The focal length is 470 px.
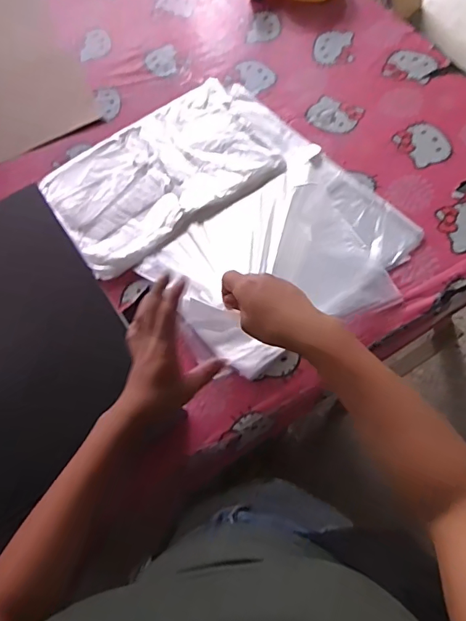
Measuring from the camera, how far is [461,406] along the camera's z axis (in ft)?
4.355

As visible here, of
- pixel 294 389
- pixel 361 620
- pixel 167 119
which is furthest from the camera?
pixel 167 119

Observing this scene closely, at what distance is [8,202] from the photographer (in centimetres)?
64.5

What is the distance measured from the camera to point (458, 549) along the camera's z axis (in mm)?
318

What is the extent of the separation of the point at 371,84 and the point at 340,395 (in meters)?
0.559

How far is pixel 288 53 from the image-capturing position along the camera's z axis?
0.801 metres

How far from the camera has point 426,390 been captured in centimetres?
137.1

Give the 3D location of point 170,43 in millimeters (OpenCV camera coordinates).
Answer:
(-112, -478, 837)

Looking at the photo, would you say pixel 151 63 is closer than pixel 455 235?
No

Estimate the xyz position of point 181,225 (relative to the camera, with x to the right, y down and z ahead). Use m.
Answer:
(-0.071, -0.118, 0.649)

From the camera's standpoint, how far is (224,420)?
55.3 centimetres

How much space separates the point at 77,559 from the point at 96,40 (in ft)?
2.756

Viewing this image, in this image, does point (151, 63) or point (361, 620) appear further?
point (151, 63)

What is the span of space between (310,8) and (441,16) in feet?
5.527

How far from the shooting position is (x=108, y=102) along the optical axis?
778 mm

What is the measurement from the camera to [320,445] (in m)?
1.119

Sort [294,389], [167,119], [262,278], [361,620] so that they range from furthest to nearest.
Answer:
[167,119], [294,389], [262,278], [361,620]

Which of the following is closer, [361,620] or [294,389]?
[361,620]

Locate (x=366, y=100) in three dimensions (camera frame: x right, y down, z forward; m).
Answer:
(0.212, -0.334, 0.742)

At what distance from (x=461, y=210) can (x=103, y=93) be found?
0.594 m

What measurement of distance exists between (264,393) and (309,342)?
0.147 m

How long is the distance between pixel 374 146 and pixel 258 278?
0.377 m

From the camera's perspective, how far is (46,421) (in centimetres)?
70.4
